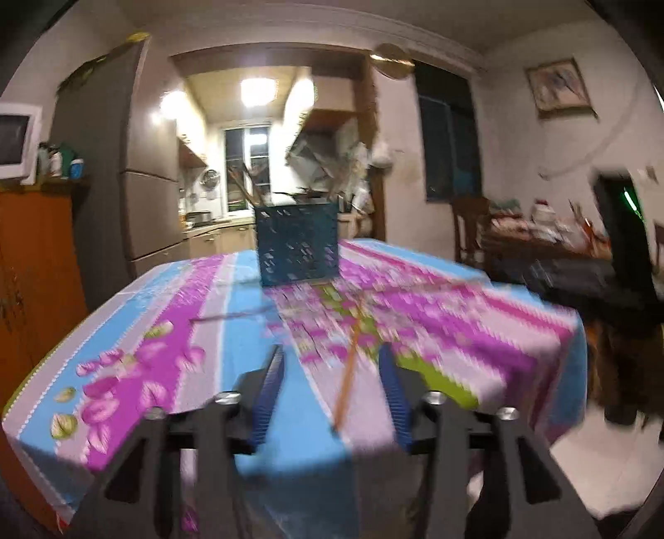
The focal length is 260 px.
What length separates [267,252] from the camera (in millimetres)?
416

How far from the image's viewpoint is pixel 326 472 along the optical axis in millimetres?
116

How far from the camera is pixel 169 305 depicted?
0.37m

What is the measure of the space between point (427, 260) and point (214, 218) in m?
3.38

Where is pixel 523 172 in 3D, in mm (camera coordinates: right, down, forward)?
(1736, -990, 1663)

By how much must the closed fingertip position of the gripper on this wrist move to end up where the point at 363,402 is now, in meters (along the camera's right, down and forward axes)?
(0.024, 0.052, 0.038)

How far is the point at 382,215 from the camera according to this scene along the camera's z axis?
1.70 meters

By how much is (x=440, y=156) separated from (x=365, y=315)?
6.660 feet

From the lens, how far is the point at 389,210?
5.541 feet

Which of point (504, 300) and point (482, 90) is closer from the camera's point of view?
point (504, 300)

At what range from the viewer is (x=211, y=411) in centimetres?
6.5

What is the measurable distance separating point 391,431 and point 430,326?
0.16 m

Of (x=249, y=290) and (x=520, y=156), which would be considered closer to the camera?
(x=249, y=290)

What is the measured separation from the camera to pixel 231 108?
258.5 cm

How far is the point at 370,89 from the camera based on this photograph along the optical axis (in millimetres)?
1420

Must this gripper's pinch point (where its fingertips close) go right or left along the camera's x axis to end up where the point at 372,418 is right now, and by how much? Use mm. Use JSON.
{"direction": "right", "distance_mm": 28}

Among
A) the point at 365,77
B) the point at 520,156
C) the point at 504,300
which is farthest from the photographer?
the point at 520,156

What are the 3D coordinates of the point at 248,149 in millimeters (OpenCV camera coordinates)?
(-1225, -1984, 3313)

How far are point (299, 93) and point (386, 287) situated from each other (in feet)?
7.76

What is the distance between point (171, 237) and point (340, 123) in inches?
69.01

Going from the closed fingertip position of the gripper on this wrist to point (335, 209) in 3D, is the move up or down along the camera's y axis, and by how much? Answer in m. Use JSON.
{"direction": "up", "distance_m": 0.157}

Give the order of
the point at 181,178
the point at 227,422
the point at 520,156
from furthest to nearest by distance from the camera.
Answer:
the point at 181,178 > the point at 520,156 > the point at 227,422

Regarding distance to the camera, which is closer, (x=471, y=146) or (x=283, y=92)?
(x=471, y=146)

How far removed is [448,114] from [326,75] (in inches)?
43.61

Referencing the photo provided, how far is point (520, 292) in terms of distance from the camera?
34.3cm

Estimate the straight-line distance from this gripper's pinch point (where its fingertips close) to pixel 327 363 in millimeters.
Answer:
96

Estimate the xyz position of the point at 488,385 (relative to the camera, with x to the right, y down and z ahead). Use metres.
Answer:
(0.126, 0.083, 0.164)
